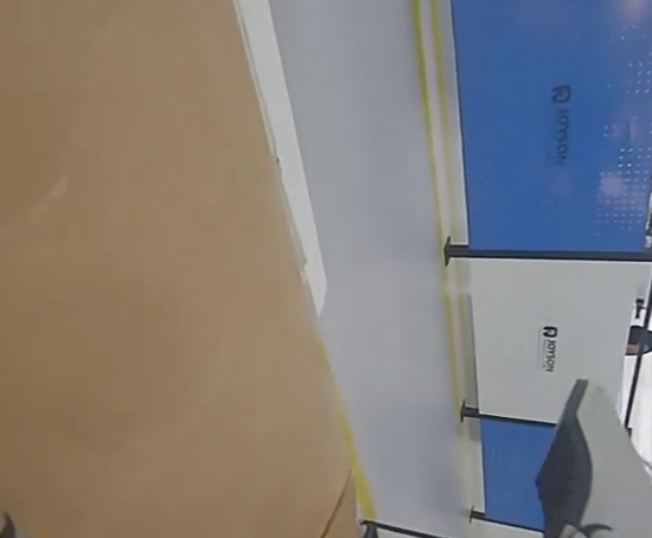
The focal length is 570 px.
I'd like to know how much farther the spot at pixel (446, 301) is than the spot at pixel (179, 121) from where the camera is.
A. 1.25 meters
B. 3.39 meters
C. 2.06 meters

B

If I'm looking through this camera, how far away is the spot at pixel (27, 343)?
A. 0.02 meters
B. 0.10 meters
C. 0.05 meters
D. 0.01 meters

B

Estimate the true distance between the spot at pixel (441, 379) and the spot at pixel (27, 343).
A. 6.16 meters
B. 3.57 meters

B

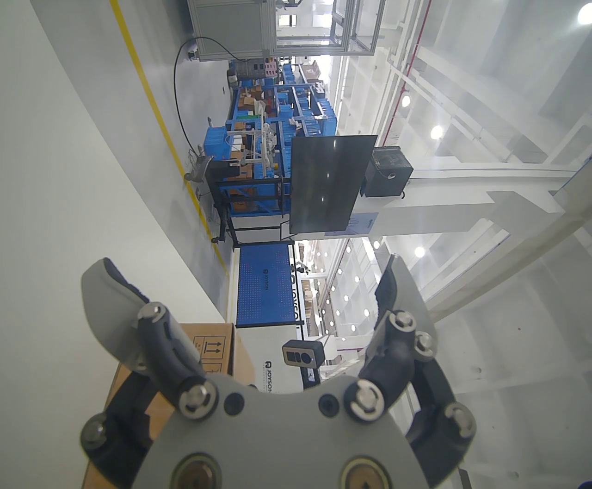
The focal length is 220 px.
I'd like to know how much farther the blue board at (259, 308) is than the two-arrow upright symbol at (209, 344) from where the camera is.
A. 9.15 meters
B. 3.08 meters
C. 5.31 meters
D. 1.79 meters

B

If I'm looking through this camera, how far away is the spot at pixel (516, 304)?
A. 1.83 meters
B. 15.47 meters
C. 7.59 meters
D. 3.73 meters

D

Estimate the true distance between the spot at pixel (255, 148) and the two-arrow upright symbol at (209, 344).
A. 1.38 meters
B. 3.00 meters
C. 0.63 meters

B

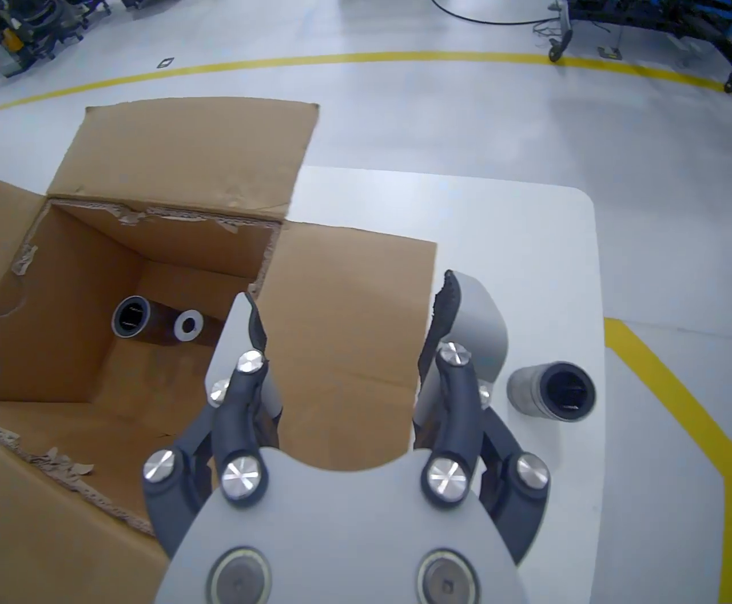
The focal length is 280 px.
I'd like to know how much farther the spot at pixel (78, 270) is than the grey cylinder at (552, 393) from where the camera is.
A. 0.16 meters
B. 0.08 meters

B

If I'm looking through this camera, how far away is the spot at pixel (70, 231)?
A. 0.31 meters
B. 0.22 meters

A

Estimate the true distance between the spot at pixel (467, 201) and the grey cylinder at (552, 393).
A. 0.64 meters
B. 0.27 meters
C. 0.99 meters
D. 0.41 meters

B

